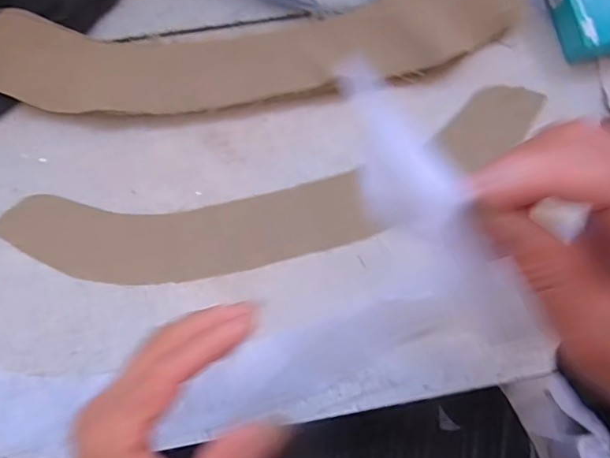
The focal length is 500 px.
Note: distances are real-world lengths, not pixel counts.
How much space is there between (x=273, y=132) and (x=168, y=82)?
9.9cm

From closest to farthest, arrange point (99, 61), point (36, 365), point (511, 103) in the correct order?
point (36, 365) → point (99, 61) → point (511, 103)

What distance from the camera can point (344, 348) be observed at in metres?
0.40

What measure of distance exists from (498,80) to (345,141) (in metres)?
0.15

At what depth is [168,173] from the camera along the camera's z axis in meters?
0.40

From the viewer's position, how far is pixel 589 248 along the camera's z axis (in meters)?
0.15

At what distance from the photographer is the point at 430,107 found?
0.46 metres

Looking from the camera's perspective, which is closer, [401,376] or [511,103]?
[401,376]

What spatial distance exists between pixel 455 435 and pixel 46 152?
431mm

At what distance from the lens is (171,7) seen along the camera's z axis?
0.44 meters

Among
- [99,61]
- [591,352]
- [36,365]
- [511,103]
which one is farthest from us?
[511,103]

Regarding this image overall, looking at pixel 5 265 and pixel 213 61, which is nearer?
pixel 5 265

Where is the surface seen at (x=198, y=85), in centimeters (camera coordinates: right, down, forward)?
(-9.2, -12.2, 41.2)

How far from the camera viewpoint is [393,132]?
0.45 m

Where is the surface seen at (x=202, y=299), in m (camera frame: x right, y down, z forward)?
(-0.082, 0.054, 0.385)

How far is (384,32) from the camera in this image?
1.449 feet

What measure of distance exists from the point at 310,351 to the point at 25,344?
218 millimetres

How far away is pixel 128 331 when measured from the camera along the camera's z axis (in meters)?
0.37

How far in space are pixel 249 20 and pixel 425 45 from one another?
0.16 metres

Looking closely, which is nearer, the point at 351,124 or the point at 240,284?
the point at 240,284

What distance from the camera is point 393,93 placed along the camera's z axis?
445 millimetres

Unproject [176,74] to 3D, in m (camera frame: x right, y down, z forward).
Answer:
(-0.110, -0.132, 0.412)

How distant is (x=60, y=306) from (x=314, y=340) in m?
0.20
